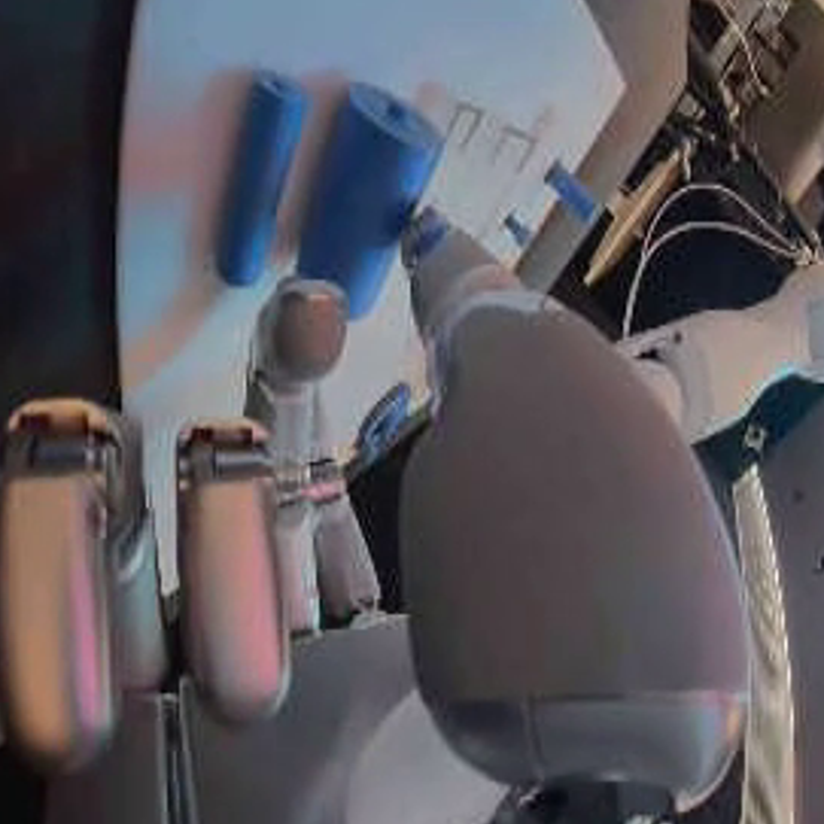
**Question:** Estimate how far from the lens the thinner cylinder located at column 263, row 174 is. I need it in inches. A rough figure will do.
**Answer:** 4 inches

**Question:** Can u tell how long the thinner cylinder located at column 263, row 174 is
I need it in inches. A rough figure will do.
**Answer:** 2 inches

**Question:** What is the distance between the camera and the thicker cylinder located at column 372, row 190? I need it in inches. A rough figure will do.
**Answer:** 4 inches

